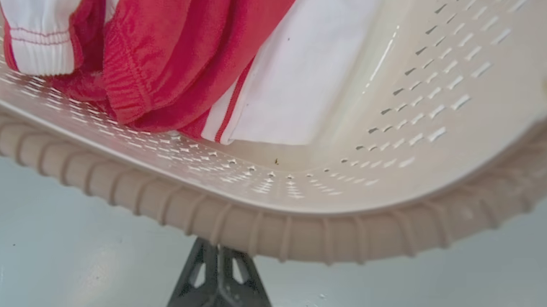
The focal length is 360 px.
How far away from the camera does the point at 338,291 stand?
0.217 metres

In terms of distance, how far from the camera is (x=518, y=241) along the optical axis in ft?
0.711

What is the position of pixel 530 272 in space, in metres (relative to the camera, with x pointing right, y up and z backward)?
(0.143, -0.067, -0.216)

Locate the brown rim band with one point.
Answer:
(213, 213)

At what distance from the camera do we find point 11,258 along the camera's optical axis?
0.737ft

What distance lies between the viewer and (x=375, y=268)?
216mm

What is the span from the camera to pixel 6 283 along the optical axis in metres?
0.224

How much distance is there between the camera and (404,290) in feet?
0.710

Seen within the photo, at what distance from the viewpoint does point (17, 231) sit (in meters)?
0.225

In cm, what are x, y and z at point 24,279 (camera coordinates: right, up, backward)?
(-17.9, -9.1, -22.4)

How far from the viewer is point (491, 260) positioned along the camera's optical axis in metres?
0.217
